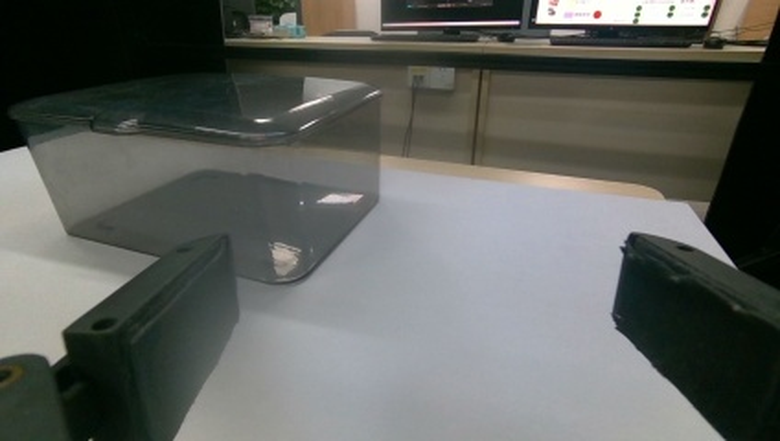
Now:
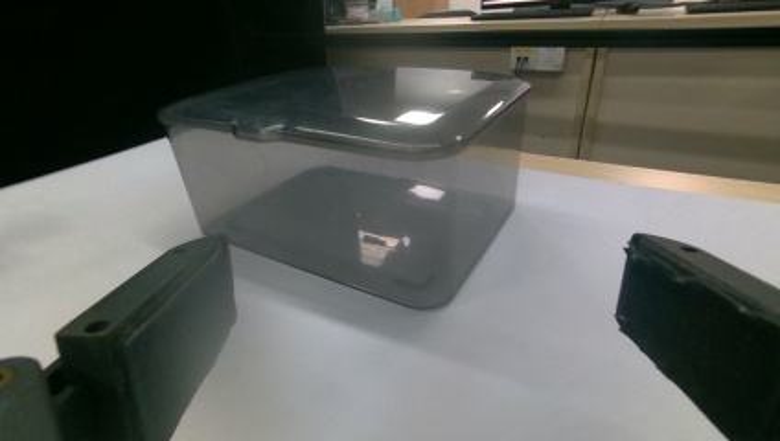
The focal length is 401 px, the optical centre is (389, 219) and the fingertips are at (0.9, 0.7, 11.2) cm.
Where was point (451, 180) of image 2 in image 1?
[297, 166]
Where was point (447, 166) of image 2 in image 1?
[292, 154]
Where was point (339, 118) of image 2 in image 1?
[195, 113]
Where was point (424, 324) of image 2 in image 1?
[282, 296]
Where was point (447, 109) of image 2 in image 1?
[297, 106]
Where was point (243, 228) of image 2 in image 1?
[116, 227]
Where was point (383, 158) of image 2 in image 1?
[230, 147]
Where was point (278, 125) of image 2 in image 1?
[136, 119]
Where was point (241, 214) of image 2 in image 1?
[115, 214]
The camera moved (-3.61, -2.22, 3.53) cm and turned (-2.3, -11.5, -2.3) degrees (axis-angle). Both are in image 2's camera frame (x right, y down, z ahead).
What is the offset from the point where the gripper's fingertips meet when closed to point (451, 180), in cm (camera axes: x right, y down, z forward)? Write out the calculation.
Same point in image 1: (297, 166)
Lens distortion: small
Without the rotation = (297, 166) rotated by (2.3, 11.5, 2.3) degrees = (381, 149)
Shift in x = 381 - 451 = -70 px
Pixels from centre = 381 - 389 = -8 px
Depth = (focal length · move right - pixels from centre · move ahead) / shift = (401 · (-3.61) - (-8) · 3.53) / (-70) = (-1447.61 - (-28.24)) / (-70) = -1419.37 / (-70) = 20.3 cm
Right of the camera = (x - centre x) · depth / focal length = (451 - 389) · 20.3 / 401 = 3.1 cm
Down from the camera = (y - centre y) · depth / focal length = (180 - 219) · 20.3 / 401 = -2.0 cm
From the fingertips = (right, down, depth) - fingertips = (3.1, -2.0, 20.3) - (0.9, 0.7, 11.2) = (2.2, -2.7, 9.1) cm
Would closing now pinch that exact spot? no
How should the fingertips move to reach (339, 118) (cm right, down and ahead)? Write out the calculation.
Same point in image 1: (195, 113)
Lens distortion: small
Without the rotation = (195, 113) rotated by (2.3, 11.5, 2.3) degrees = (289, 98)
Shift in x = 289 - 339 = -50 px
Pixels from centre = 289 - 389 = -100 px
Depth = (focal length · move right - pixels from centre · move ahead) / shift = (401 · (-3.61) - (-100) · 3.53) / (-50) = (-1447.61 - (-353)) / (-50) = -1094.61 / (-50) = 21.9 cm
Right of the camera = (x - centre x) · depth / focal length = (339 - 389) · 21.9 / 401 = -2.7 cm
Down from the camera = (y - centre y) · depth / focal length = (118 - 219) · 21.9 / 401 = -5.5 cm
From the fingertips = (right, down, depth) - fingertips = (-2.7, -5.5, 21.9) - (0.9, 0.7, 11.2) = (-3.6, -6.2, 10.7) cm
Would closing now pinch that exact spot? no
